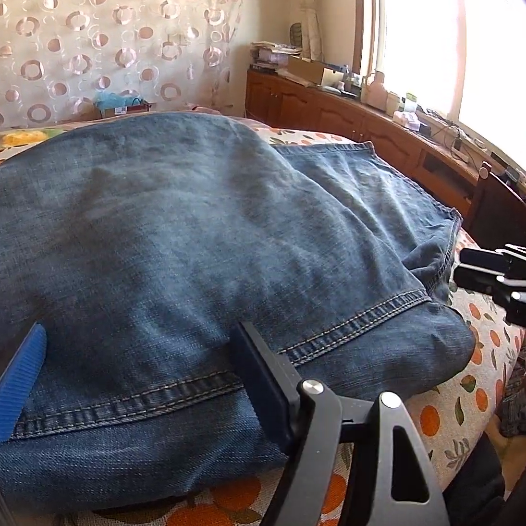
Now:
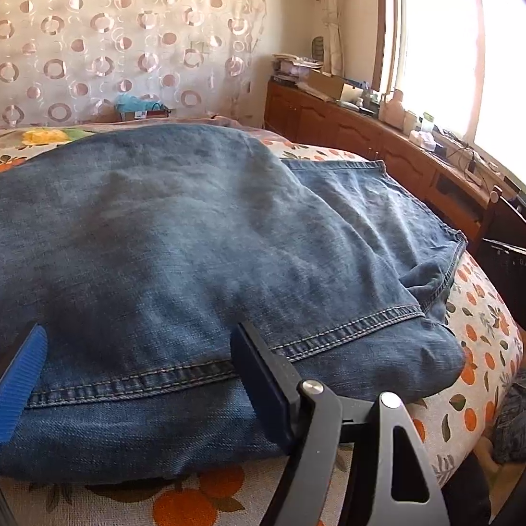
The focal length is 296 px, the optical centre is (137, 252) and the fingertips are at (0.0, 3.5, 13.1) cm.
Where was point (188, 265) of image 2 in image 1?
[182, 267]
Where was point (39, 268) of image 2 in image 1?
[22, 278]
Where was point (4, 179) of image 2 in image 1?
out of view
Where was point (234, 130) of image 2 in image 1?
[219, 117]
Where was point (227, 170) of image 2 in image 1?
[215, 158]
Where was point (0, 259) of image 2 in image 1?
out of view
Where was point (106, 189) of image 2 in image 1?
[89, 187]
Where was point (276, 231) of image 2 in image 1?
[272, 220]
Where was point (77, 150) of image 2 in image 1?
[55, 147]
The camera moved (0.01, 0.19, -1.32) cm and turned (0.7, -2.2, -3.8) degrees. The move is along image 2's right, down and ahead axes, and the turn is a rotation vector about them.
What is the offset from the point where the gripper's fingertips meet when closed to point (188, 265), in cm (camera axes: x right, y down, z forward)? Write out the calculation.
Match in image 1: (182, 267)
Lens distortion: small
With the camera's turn undone = (182, 267) rotated by (-0.7, 2.2, 3.8) degrees = (193, 274)
Shift in y = 274 − 265 = 9 px, too small to triangulate
Estimated depth ≈ 14.6 cm
Right of the camera = (x − centre x) × depth ÷ focal length = (188 − 137) × 14.6 ÷ 296 = 2.5 cm
Down from the camera = (y − centre y) × depth ÷ focal length = (265 − 252) × 14.6 ÷ 296 = 0.6 cm
From the fingertips = (right, down, depth) − fingertips = (2.5, 0.6, 14.6) − (0.0, 3.5, 13.1) = (2.5, -2.9, 1.5) cm
Between the fingers? no
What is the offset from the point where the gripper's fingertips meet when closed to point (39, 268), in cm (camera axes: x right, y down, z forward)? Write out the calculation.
Match in image 1: (22, 278)
Lens distortion: small
With the camera's turn undone = (22, 278) rotated by (-0.7, 2.2, 3.8) degrees = (33, 274)
Shift in x = 33 − 39 = -6 px, too small to triangulate
Estimated depth ≈ 14.9 cm
Right of the camera ≈ -5.1 cm
Down from the camera ≈ 0.8 cm
From the fingertips = (right, down, depth) − fingertips = (-5.1, 0.8, 14.9) − (0.0, 3.5, 13.1) = (-5.1, -2.7, 1.8) cm
Between the fingers? no
